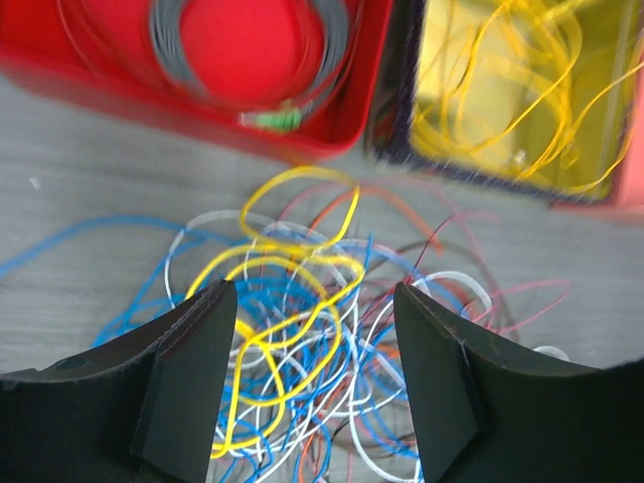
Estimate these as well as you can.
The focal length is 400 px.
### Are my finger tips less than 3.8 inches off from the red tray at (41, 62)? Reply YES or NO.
NO

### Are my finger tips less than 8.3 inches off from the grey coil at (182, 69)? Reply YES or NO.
YES

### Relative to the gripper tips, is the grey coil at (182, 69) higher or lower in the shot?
higher

